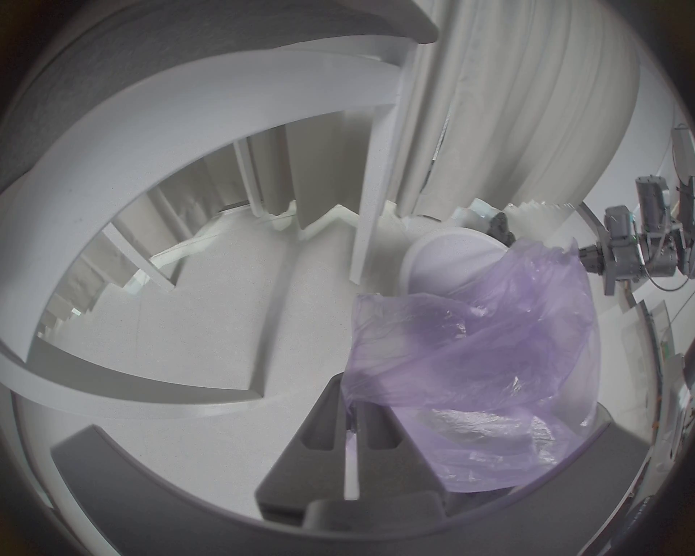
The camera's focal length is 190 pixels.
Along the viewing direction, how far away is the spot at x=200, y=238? 48.1 centimetres.
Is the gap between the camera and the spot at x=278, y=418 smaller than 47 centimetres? Yes.
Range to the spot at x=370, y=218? 27.3 centimetres.
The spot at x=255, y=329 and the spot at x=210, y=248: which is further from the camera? The spot at x=210, y=248.
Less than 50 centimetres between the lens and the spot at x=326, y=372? Yes.
